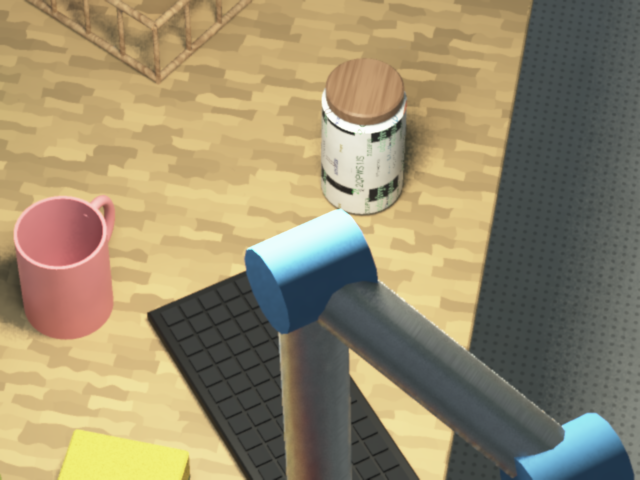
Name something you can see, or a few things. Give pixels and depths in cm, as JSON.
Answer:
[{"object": "mug", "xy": [66, 242], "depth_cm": 223.7}]

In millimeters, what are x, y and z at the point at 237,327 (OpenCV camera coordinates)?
(-75, 79, 2215)

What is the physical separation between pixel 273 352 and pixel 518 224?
3.150ft

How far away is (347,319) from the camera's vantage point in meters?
1.63

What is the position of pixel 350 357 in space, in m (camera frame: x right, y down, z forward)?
(0.028, 0.107, 2.213)

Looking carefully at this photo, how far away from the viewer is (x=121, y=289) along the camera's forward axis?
2.26 m

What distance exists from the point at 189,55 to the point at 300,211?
223 mm

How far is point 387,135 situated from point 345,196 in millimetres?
94

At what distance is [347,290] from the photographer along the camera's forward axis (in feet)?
5.33

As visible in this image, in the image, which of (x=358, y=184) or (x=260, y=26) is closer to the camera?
(x=358, y=184)

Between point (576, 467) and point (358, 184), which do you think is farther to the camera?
point (358, 184)

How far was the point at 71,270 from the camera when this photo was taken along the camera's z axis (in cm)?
214.3

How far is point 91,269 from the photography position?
2.16 meters

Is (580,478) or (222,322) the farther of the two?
(222,322)

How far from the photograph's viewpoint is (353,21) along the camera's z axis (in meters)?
2.47

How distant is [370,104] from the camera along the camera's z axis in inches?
86.94

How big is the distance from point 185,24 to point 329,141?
23.9cm

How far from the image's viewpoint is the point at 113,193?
2.33 metres
